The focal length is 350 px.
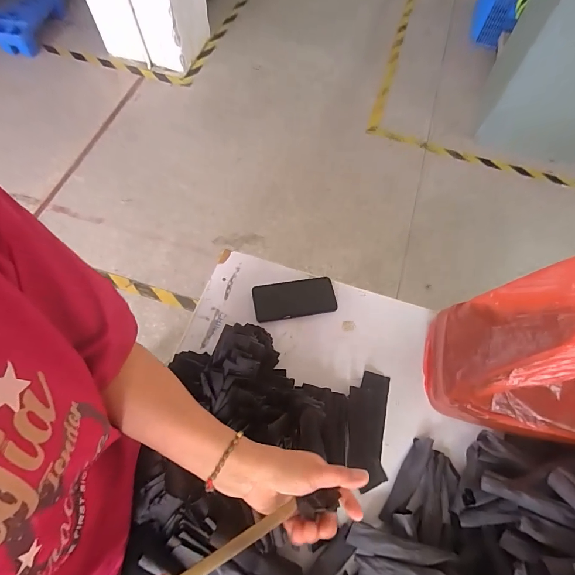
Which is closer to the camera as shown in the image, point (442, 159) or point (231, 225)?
point (231, 225)

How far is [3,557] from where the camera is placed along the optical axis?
0.218m

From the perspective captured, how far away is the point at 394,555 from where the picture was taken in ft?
1.571

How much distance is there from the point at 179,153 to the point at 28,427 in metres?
1.919

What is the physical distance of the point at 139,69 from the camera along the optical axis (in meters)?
2.235

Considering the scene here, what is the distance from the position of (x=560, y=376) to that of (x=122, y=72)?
268.7cm

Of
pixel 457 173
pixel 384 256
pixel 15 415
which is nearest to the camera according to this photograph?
pixel 15 415

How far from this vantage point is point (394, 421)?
0.617 meters

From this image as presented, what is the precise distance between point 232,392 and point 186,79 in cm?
233.9

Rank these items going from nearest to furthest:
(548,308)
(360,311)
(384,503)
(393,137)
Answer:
1. (548,308)
2. (384,503)
3. (360,311)
4. (393,137)

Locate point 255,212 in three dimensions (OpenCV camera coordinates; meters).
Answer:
(-0.164, -0.381, 1.803)

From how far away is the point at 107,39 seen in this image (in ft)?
7.186

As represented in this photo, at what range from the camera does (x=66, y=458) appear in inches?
10.32

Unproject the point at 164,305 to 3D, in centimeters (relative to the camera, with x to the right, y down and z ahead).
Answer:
(-54.2, 8.5, 154.8)

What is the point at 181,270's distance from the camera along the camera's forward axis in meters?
1.669

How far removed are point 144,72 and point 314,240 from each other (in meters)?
1.586

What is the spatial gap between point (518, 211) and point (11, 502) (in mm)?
2421

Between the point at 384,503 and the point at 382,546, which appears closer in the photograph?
the point at 382,546

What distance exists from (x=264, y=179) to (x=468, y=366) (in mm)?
1601

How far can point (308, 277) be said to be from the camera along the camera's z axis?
2.400 feet

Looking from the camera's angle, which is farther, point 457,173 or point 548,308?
point 457,173

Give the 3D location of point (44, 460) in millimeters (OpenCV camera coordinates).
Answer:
(-170, 122, 242)

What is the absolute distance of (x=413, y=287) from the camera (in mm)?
1658
